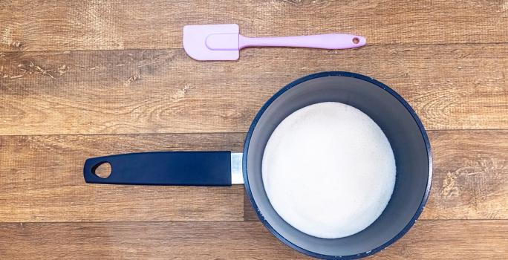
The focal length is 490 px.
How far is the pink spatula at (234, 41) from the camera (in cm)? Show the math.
Edges: (182, 41), (365, 41)
Physical size ≈ 22.8 cm
Size in pixels = 365 − 182 = 183 px
Distance from the camera = focal length × physical size / size in pixels = 490 × 22.8 / 183 = 61.0 cm
